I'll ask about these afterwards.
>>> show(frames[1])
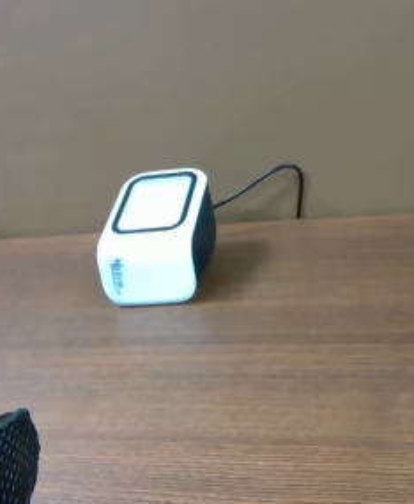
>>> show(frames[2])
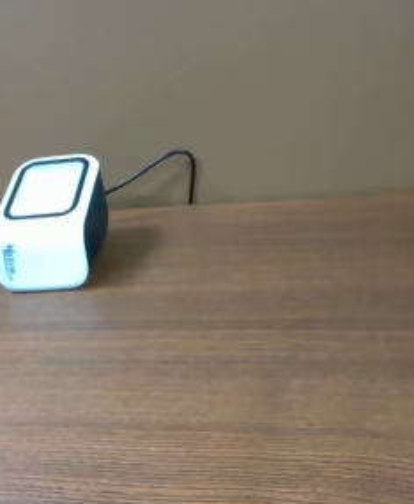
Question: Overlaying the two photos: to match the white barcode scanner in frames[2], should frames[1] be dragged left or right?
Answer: Left.

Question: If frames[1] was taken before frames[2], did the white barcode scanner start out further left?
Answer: No.

